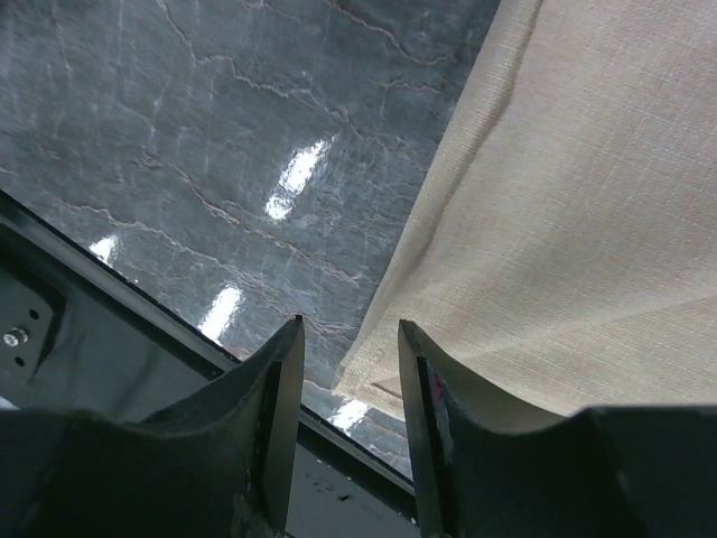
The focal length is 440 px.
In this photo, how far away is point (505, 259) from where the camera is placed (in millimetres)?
169

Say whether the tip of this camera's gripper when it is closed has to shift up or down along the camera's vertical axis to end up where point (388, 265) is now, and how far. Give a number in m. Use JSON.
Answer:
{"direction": "up", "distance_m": 0.023}

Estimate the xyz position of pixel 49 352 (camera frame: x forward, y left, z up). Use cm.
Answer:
(25.1, 17.8, -4.8)

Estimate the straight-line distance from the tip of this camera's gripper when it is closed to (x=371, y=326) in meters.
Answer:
0.047

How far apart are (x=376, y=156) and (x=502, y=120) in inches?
1.83

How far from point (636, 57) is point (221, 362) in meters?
0.217

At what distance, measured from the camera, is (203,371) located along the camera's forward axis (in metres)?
0.233

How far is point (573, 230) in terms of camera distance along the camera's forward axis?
0.159 metres

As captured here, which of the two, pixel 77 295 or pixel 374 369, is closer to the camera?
pixel 374 369

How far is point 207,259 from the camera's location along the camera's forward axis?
0.204m

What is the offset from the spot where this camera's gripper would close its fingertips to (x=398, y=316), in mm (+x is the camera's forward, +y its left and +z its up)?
(40, -20, 1)

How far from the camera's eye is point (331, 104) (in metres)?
0.164

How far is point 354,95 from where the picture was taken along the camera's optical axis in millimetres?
160

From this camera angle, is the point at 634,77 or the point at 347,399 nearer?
the point at 634,77

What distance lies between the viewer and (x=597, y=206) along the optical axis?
0.153 metres

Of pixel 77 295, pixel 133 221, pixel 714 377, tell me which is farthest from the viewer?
pixel 77 295

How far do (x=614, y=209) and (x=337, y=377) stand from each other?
0.448 feet

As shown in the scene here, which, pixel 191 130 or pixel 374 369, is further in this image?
pixel 374 369

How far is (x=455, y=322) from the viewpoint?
18.3 cm

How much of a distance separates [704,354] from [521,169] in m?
0.098

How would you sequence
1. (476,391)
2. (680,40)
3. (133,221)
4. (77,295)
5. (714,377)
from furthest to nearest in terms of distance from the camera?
(77,295)
(133,221)
(714,377)
(680,40)
(476,391)

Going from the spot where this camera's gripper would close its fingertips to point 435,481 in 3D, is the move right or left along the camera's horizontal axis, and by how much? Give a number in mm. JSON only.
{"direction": "right", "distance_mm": 17}

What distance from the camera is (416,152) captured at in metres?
0.163

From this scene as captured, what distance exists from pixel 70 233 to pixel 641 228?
0.830 ft

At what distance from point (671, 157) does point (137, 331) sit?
248 millimetres

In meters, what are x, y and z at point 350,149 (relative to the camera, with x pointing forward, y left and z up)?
(0.168, 0.002, 0.046)

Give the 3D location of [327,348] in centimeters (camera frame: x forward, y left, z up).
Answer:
(20.6, 1.3, -3.7)
